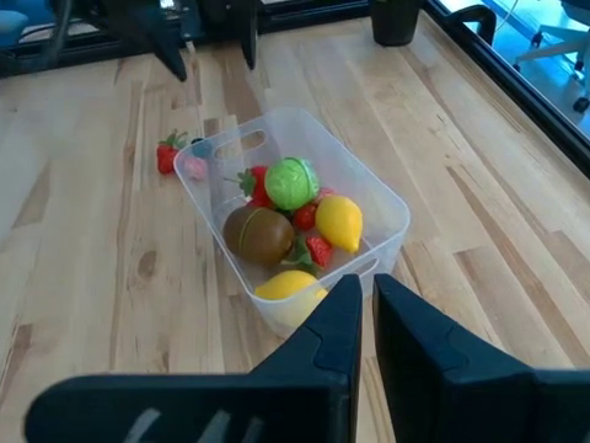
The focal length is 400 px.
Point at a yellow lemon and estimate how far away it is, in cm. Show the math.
Pixel: (339, 214)
Endpoints: (339, 196), (339, 246)
Apparent size = 246 − 196 = 50 px
Actual size ≈ 4.2 cm
Distance from the camera = focal length × actual size ÷ apparent size = 400 × 4.2 ÷ 50 = 33.6 cm
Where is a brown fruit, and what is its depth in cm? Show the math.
Pixel: (257, 229)
Endpoints: (223, 226), (291, 243)
Apparent size = √((291 − 223)² + (243 − 226)²) = 70 px
Actual size ≈ 6.5 cm
Distance from the camera = focal length × actual size ÷ apparent size = 400 × 6.5 ÷ 70 = 37.1 cm
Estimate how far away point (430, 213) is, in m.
0.419
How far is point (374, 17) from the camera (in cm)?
63.0
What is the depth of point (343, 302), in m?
0.086
